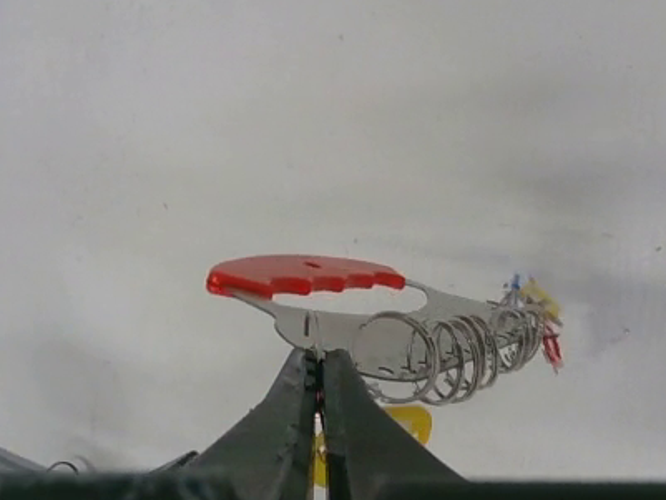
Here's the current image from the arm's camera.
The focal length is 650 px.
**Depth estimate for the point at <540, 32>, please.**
38.9 cm

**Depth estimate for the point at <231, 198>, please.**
51.9 cm

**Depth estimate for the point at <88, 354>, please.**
61.4 cm

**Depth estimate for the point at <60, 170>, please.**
64.9 cm

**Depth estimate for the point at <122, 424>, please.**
58.4 cm

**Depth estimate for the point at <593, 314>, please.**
36.3 cm

